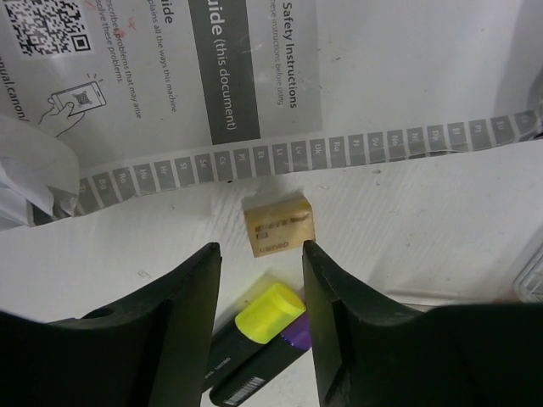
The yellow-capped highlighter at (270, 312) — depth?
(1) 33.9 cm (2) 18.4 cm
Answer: 2
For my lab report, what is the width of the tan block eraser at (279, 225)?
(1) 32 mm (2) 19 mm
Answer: 1
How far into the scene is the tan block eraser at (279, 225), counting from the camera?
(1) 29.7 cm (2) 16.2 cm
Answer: 2
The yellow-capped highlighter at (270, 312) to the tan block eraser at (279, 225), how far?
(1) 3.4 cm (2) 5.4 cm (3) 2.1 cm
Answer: 2
